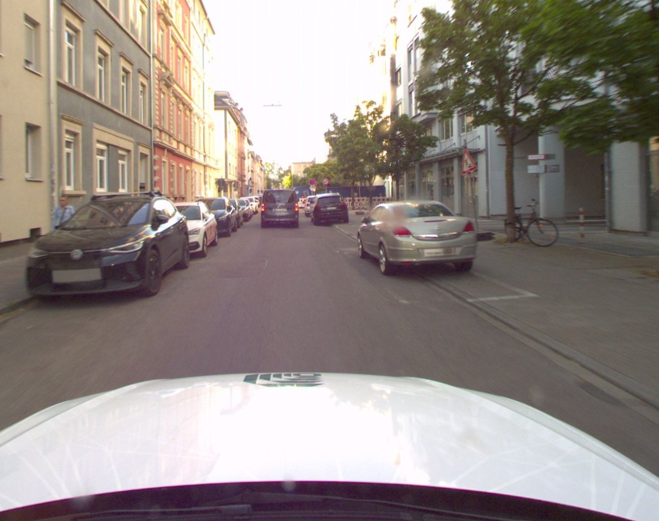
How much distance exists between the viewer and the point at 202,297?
7.21 m

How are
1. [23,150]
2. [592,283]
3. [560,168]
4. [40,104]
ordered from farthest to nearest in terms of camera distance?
[560,168] → [40,104] → [23,150] → [592,283]

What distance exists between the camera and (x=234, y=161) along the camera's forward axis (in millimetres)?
65586

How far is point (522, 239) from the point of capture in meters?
13.7

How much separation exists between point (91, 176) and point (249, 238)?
5.88 metres

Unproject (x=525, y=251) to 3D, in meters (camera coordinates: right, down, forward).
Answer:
(4.46, -0.27, 11.78)

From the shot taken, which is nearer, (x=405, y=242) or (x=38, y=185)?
(x=405, y=242)

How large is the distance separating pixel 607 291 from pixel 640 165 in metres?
9.29

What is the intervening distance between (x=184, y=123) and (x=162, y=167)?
783cm

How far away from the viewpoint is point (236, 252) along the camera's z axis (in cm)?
1285

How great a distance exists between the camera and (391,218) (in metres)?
9.41

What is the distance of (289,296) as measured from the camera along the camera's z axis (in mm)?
7385

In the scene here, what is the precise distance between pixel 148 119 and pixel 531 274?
19.2m

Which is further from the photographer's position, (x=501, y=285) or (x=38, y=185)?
(x=38, y=185)

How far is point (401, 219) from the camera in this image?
30.0 ft

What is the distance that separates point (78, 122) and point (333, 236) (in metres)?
9.88

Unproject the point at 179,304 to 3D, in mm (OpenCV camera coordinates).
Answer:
(-2221, 613, 6809)

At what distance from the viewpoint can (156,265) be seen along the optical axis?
7.42 metres

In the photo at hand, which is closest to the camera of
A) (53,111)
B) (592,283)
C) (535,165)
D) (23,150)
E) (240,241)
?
(592,283)

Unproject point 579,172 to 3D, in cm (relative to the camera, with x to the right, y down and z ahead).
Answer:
(1186, -432, 2415)

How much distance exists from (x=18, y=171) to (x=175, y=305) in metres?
7.00

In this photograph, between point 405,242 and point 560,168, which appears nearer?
point 405,242

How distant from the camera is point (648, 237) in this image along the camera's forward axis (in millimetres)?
14295
